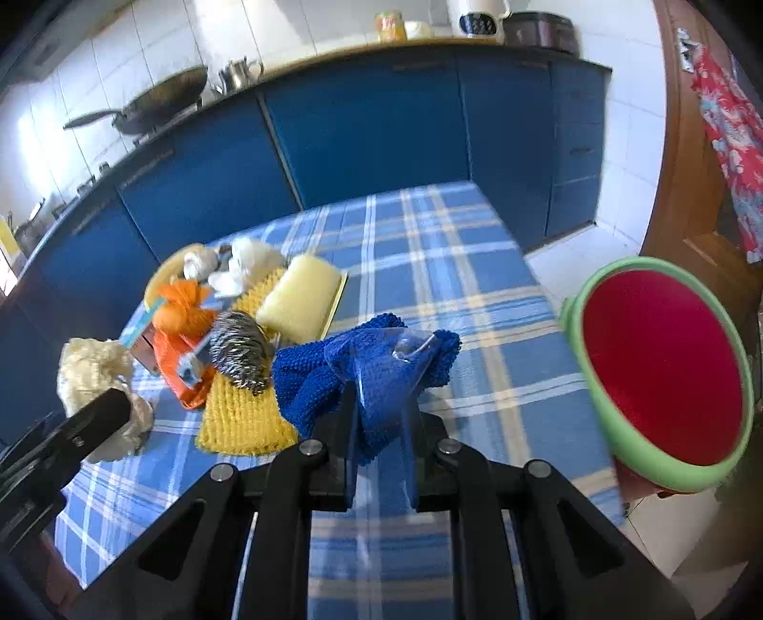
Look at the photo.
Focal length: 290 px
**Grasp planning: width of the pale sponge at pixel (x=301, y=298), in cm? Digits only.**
5.3

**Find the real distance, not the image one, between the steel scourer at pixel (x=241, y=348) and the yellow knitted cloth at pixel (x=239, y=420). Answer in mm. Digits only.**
50

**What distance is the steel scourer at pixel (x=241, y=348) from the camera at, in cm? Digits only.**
18.1

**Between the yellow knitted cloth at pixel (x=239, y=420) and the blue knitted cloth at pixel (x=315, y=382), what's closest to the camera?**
blue knitted cloth

